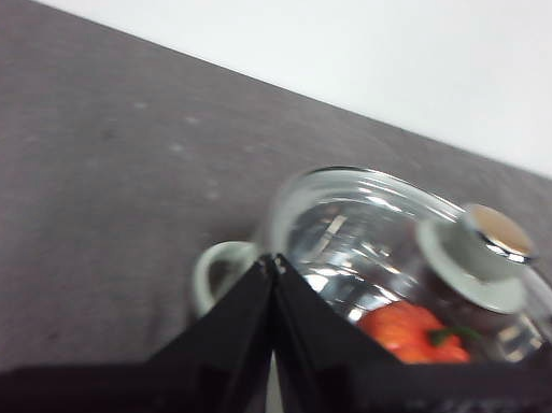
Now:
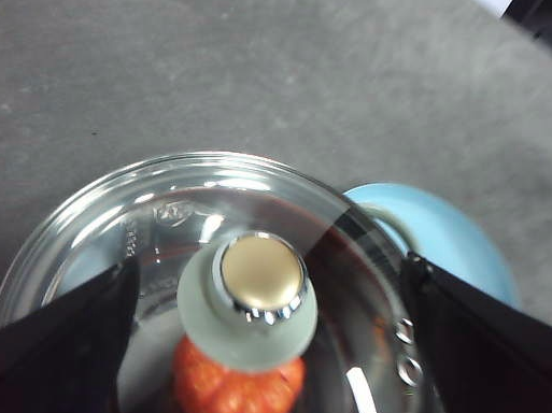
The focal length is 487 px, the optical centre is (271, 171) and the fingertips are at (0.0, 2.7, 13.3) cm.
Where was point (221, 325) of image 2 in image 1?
[456, 262]
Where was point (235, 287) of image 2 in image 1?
[483, 227]
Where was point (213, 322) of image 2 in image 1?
[449, 258]
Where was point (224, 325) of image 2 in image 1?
[458, 263]
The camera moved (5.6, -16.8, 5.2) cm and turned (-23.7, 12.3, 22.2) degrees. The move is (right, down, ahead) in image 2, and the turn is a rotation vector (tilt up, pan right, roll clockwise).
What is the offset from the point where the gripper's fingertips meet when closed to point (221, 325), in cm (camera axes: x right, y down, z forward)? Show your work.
In image 1: (456, 262)
Lens distortion: small
Without the rotation = (456, 262) rotated by (23.7, -12.3, -22.2) degrees = (330, 6)
Disparity in y = 6 - 325 = -319 px
Pixels from centre = 6 - 171 = -165 px
Depth = (focal length * move down - pixels from centre * move ahead) / disparity = (487 * (-16.8) - (-165) * 5.2) / (-319) = (-8181.6 - (-858)) / (-319) = -7323.6 / (-319) = 23.0 cm
Right of the camera = (x - centre x) * depth / focal length = (221 - 271) * 23.0 / 487 = -2.4 cm
Down from the camera = (y - centre y) * depth / focal length = (325 - 171) * 23.0 / 487 = 7.3 cm
From the fingertips = (right, down, depth) - fingertips = (-2.4, 7.3, 23.0) - (0.0, 2.7, 13.3) = (-2.4, 4.6, 9.7) cm
If I closed now, would that point be between the fingertips? no
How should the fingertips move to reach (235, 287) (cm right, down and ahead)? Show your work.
In image 1: (483, 227)
Lens distortion: small
Without the rotation = (483, 227) rotated by (23.7, -12.3, -22.2) degrees = (345, -38)
Disparity in y = -38 - 287 = -325 px
Pixels from centre = -38 - 171 = -209 px
Depth = (focal length * move down - pixels from centre * move ahead) / disparity = (487 * (-16.8) - (-209) * 5.2) / (-325) = (-8181.6 - (-1086.8)) / (-325) = -7094.8 / (-325) = 21.8 cm
Right of the camera = (x - centre x) * depth / focal length = (235 - 271) * 21.8 / 487 = -1.6 cm
Down from the camera = (y - centre y) * depth / focal length = (287 - 171) * 21.8 / 487 = 5.2 cm
From the fingertips = (right, down, depth) - fingertips = (-1.6, 5.2, 21.8) - (0.0, 2.7, 13.3) = (-1.6, 2.5, 8.5) cm
If I closed now, would that point be between the fingertips? no
